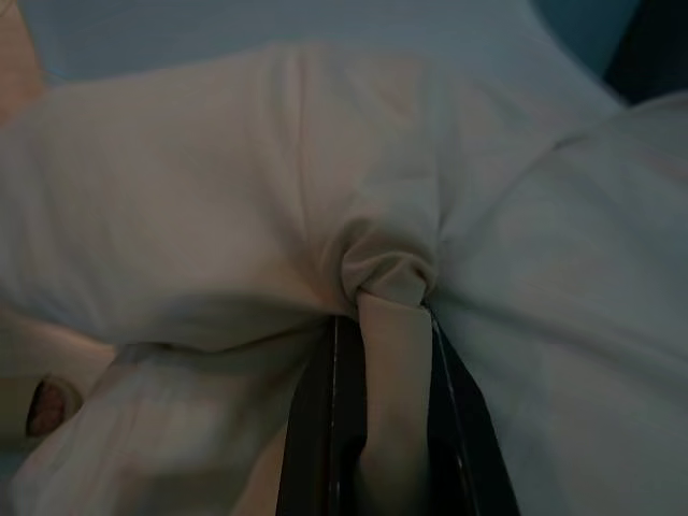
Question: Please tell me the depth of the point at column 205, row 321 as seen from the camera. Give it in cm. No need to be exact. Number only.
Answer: 10

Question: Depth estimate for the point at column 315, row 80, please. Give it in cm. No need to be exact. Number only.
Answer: 11

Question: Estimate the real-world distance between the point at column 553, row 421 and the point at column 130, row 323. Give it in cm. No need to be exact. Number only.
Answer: 10

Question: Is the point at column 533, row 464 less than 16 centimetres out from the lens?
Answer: Yes

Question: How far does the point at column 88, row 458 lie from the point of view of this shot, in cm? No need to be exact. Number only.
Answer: 10

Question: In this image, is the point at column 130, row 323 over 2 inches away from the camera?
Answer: Yes

